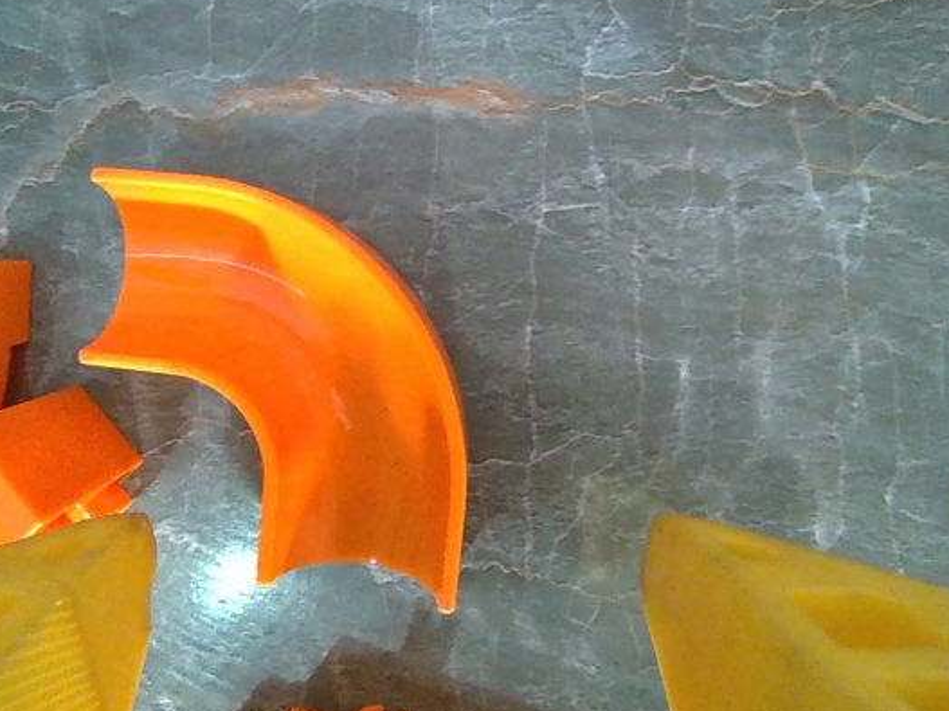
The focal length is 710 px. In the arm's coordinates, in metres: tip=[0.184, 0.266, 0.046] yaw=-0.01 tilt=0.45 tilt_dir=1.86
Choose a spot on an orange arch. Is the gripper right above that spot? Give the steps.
Orange arch: at (303, 378)
Where the gripper would land: (416, 506)
Error right in the picture ≈ -0.019 m
Error up in the picture ≈ 0.019 m
Picture right, in the arm's axes = (cos(yaw), sin(yaw)) = (cos(-0.01), sin(-0.01)) = (1.000, -0.010)
Picture up, in the arm's axes = (-sin(yaw), cos(yaw)) = (0.010, 1.000)
Move = error right · picture right + error up · picture up = -0.019 · (1.000, -0.010) + 0.019 · (0.010, 1.000) = (-0.019, 0.019) m
Goal = tip + move = (0.184, 0.266) + (-0.019, 0.019) = (0.165, 0.285) m
Distance to move = √((-0.019)² + 0.019²) = 0.027 m
Lined up (within 0.02 m)? 0.027 ≥ 0.02, so no
